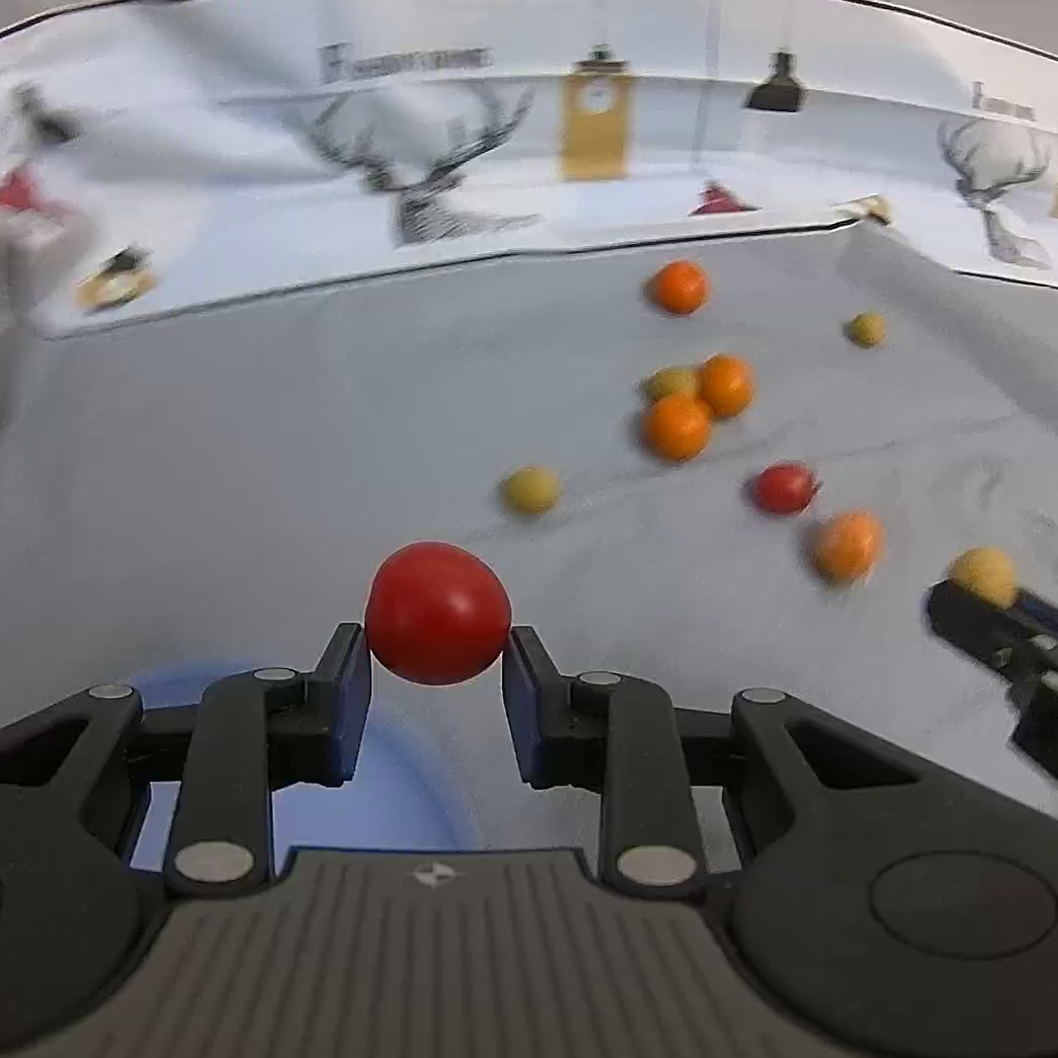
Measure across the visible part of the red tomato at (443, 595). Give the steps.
Physical size ≈ 2.9 cm
Opposite edges: (422, 685), (455, 546)
Size in the image = √((455 - 422)² + (685 - 546)²) = 143 px
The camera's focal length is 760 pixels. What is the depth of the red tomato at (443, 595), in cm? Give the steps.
Depth = focal length · physical size / size in the image = 760 · 2.9 / 143 = 15.4 cm
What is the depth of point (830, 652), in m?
0.355
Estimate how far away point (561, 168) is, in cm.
59.5
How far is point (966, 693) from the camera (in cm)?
33.6
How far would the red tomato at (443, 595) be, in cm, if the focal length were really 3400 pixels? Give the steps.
Depth = focal length · physical size / size in the image = 3400 · 2.9 / 143 = 69.0 cm
